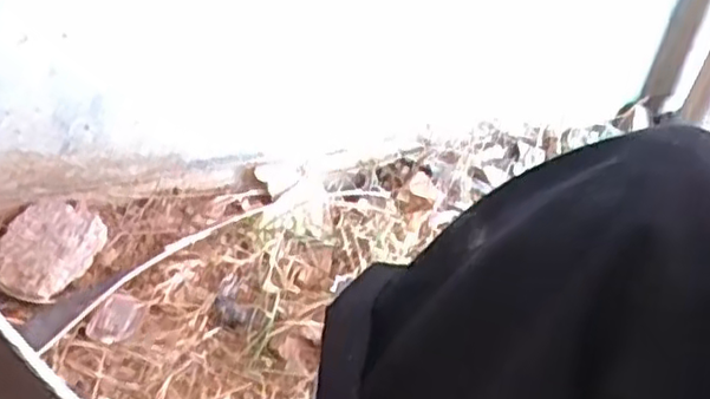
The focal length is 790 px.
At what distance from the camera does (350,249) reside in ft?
2.675

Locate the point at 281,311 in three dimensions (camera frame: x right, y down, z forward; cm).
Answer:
(-7.2, 10.9, 77.9)

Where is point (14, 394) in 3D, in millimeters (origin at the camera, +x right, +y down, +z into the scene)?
(-123, 70, 284)

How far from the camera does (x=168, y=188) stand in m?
0.879

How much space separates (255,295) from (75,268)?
0.179 meters

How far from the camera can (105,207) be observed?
0.850m

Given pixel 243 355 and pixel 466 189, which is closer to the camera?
pixel 243 355

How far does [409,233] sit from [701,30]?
0.484 m

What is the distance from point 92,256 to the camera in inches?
30.62

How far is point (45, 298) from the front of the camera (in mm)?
752

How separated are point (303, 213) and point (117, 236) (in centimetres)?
19.7

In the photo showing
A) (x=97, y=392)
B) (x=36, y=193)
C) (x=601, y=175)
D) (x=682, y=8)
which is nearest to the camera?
(x=601, y=175)

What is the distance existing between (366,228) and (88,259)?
29.6cm

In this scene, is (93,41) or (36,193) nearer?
(93,41)

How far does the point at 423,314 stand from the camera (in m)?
0.390

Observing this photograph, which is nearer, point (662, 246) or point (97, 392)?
point (662, 246)

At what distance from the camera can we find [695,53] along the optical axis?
3.490ft

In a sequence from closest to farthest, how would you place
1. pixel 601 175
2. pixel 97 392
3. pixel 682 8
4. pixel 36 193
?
pixel 601 175
pixel 97 392
pixel 36 193
pixel 682 8

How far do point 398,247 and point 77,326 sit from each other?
33.2 centimetres

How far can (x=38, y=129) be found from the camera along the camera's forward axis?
76.6cm

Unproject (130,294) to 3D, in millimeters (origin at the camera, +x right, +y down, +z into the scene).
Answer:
(-223, 94, 782)

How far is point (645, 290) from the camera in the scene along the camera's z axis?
357mm

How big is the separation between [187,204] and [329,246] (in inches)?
6.44
